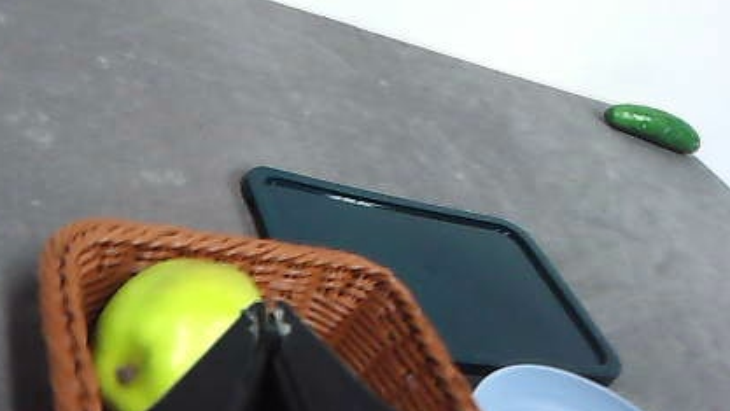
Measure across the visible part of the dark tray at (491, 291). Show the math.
True span ≈ 25.1 cm
Edges: (312, 178), (612, 379)
Span in the image = √((612 - 312)² + (379 - 178)²) = 361 px
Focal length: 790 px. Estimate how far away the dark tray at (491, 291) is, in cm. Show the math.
Distance = focal length · true span / span in the image = 790 · 25.1 / 361 = 54.9 cm
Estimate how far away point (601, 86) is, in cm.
111.0
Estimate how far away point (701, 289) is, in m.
0.77
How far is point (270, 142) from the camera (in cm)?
61.7
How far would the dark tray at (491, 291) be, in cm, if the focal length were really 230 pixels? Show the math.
Distance = focal length · true span / span in the image = 230 · 25.1 / 361 = 16.0 cm
